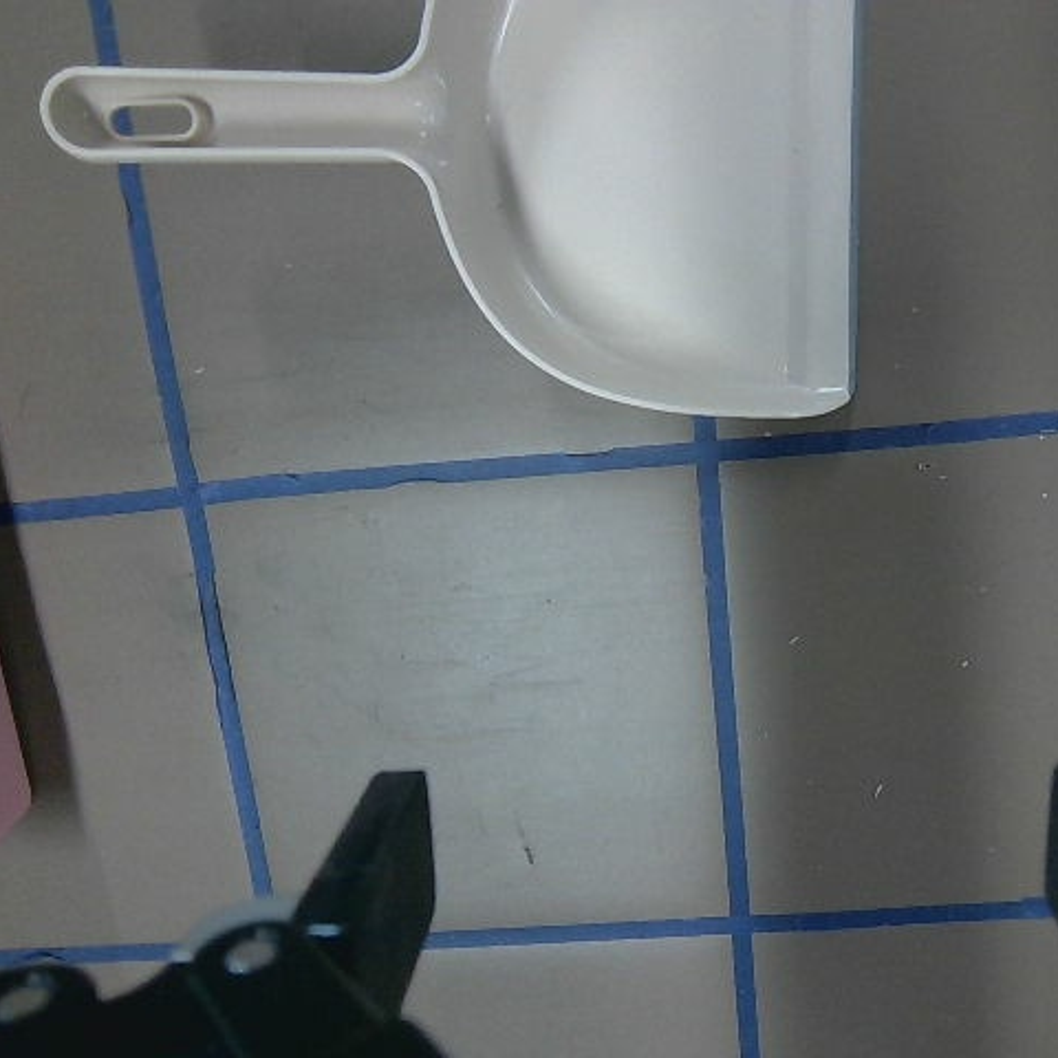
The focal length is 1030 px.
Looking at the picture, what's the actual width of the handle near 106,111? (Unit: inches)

1.1 in

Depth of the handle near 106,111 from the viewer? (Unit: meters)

0.356 m

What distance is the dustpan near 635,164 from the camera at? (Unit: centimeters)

42.7 cm

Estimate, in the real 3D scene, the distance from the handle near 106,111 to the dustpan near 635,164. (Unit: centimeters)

19.5 cm

